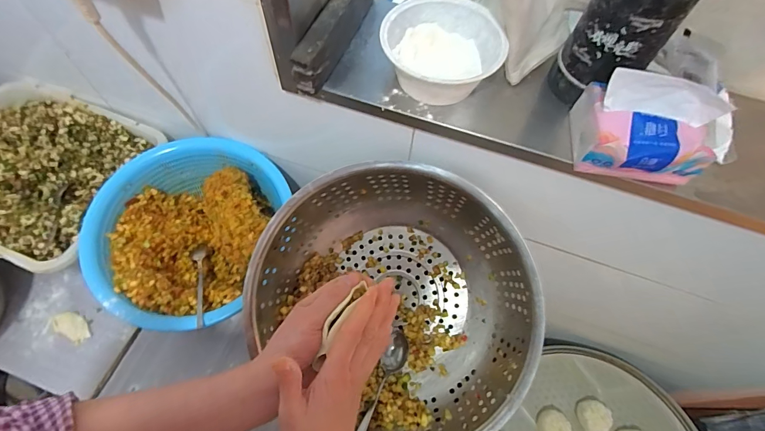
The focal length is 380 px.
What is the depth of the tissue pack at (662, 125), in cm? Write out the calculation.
Edge pixels: (569, 114), (732, 138)
Real span ≈ 17.3 cm
Apparent span = √((732 − 569)² + (138 − 114)²) = 165 px
Depth = focal length × real span ÷ apparent span = 380 × 17.3 ÷ 165 = 39.8 cm
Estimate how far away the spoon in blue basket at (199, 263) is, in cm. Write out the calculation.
Edge pixels: (199, 247), (199, 328)
Real span ≈ 13.0 cm
Apparent span = 328 − 247 = 81 px
Depth = focal length × real span ÷ apparent span = 380 × 13.0 ÷ 81 = 61.0 cm
